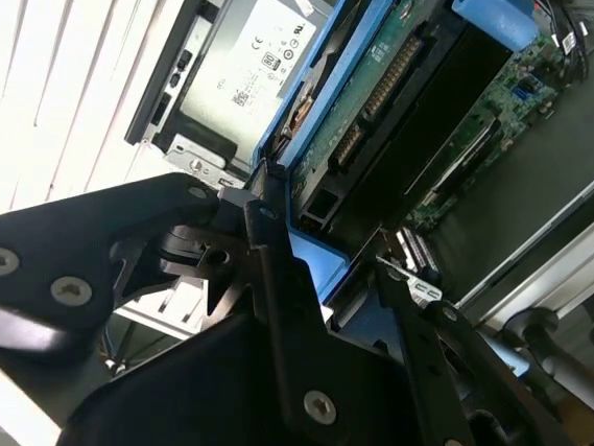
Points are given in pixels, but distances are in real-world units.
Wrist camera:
Prompt: What's the as-the-crow-flies distance from the point at column 367, row 161 to the point at column 357, row 291?
Response: 40 mm

Prompt: Find the distance between the point at column 514, row 146 and the camera.
Response: 475 mm

Prompt: Which lies at a shorter distance from the camera: the point at column 568, row 202 or the point at column 367, row 161?
Response: the point at column 367, row 161

